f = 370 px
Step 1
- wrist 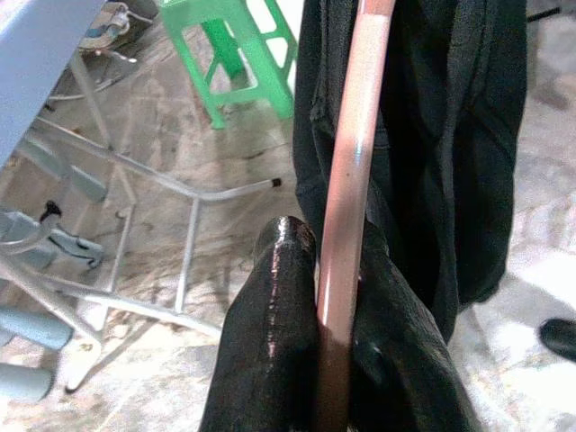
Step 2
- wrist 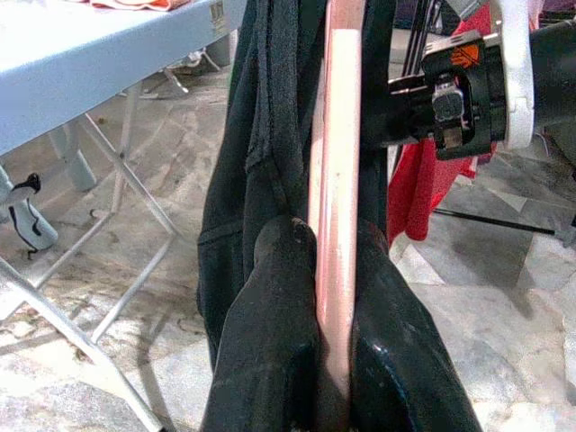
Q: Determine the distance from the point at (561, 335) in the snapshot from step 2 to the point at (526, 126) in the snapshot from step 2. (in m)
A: 1.021 m
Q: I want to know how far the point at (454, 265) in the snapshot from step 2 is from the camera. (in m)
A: 1.071 m
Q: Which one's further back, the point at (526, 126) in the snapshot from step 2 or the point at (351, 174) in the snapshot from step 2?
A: The point at (526, 126) in the snapshot from step 2
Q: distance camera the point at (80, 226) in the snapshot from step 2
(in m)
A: 1.122 m
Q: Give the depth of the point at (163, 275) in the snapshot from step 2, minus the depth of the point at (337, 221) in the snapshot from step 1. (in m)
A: 0.926 m
